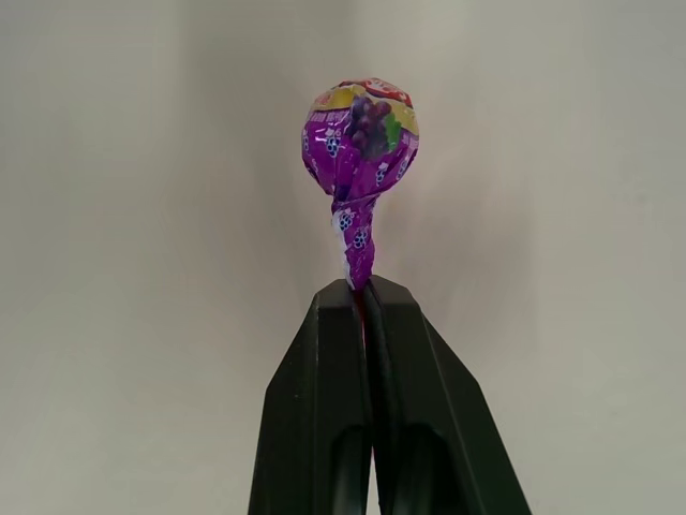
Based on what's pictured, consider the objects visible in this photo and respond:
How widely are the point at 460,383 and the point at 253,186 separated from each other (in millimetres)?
76

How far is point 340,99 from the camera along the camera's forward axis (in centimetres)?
8.1

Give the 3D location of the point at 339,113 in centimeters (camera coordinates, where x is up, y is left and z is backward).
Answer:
(2.7, 0.0, -7.9)

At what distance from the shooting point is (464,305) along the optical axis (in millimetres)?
120

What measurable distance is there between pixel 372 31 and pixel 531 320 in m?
0.094

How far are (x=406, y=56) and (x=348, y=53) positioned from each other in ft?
0.054

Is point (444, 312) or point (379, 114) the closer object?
point (379, 114)

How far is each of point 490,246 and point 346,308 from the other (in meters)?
0.062

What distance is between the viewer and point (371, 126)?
7.8cm

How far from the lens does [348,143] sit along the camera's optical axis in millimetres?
78

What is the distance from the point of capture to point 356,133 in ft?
0.254

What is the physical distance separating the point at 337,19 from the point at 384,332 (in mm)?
94

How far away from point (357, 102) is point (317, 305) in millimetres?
38

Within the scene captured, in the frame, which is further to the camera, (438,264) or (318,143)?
(438,264)

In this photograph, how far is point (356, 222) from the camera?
0.280 ft

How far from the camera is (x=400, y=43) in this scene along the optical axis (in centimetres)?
11.9

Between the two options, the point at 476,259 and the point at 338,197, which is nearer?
the point at 338,197

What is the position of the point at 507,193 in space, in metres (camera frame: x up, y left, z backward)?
(0.018, -0.049, -0.120)

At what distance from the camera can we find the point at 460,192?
0.120 meters

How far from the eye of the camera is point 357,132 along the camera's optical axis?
0.077 metres

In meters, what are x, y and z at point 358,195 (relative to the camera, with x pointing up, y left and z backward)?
(0.012, -0.004, -0.082)
